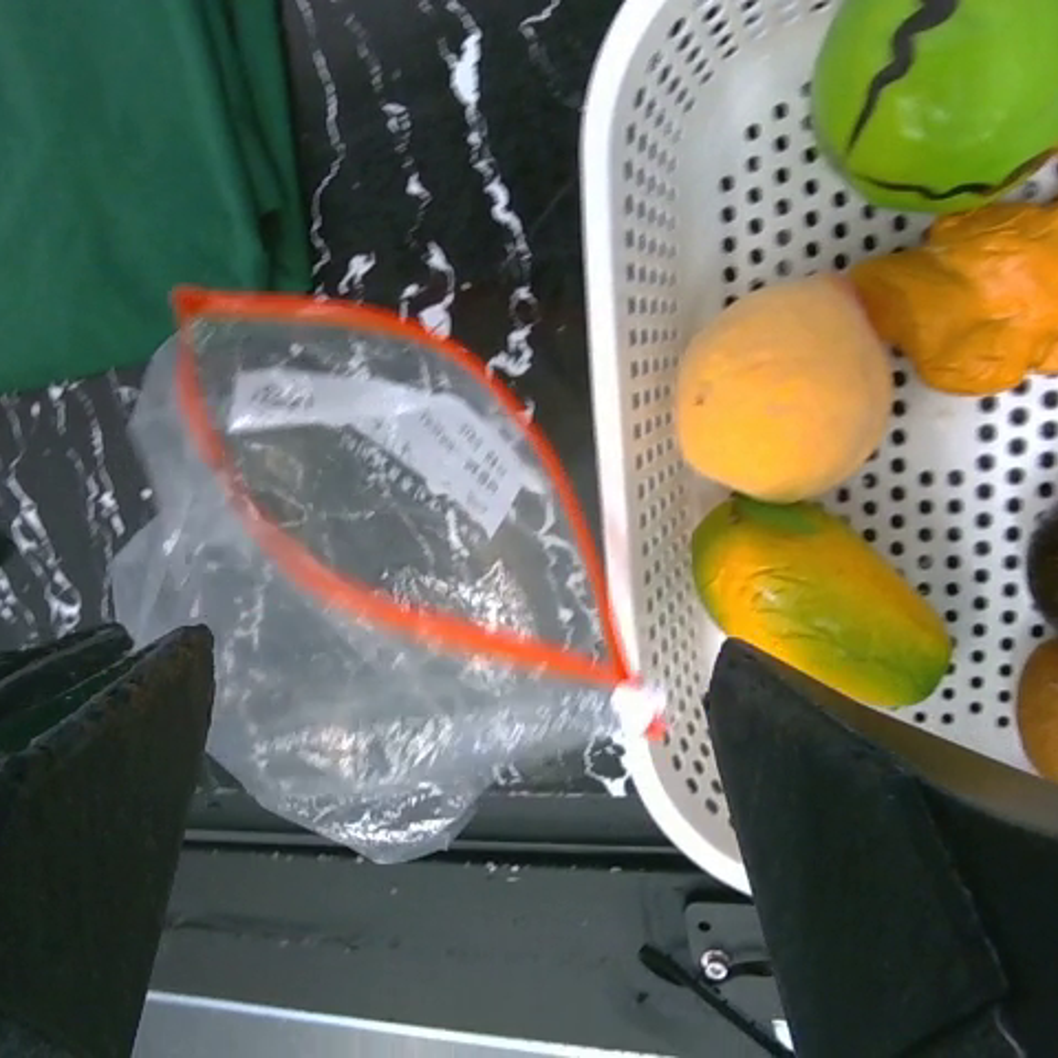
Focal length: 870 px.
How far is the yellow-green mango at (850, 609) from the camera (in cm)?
32.8
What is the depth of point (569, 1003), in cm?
49.5
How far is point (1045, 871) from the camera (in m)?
0.062
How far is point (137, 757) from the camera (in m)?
0.116
